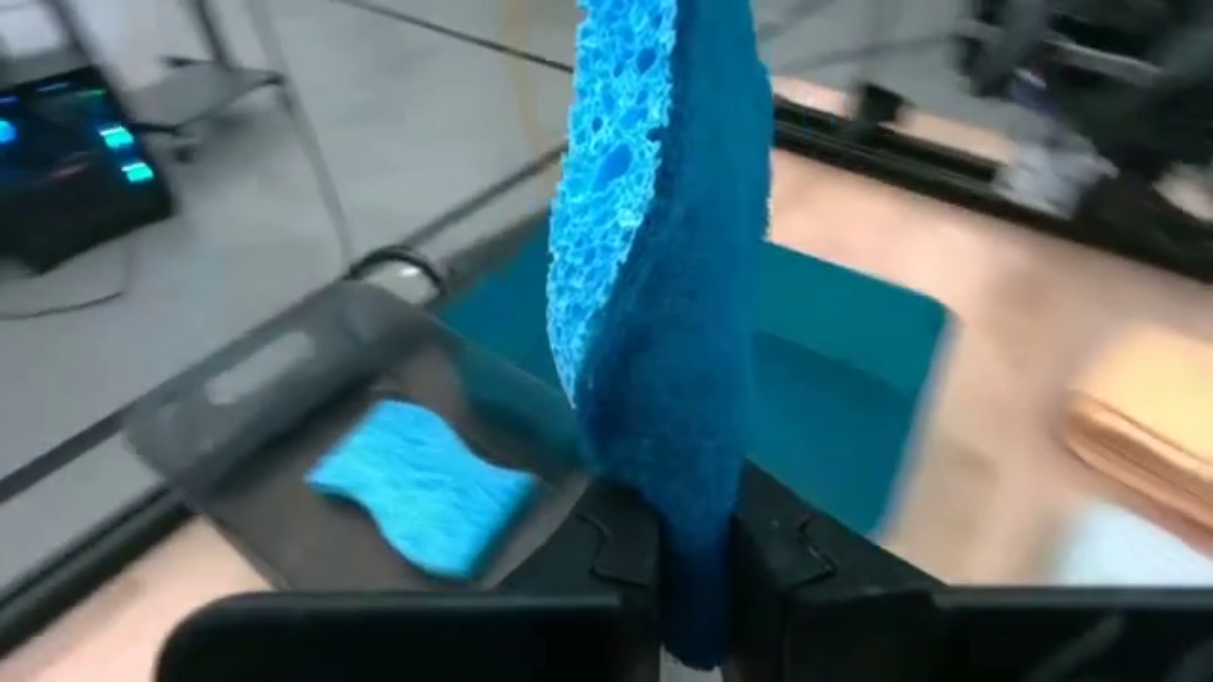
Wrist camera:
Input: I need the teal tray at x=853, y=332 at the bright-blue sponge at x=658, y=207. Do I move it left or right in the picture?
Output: Left.
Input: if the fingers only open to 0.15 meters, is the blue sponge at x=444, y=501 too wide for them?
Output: No.
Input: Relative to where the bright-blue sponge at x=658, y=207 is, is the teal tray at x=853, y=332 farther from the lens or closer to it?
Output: Farther.
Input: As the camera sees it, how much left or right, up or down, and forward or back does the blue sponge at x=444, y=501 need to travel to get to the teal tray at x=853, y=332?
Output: 0.243 meters right / 0.088 meters up / 0.086 meters forward.
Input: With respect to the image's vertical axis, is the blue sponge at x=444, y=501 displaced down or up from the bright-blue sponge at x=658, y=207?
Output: Down.
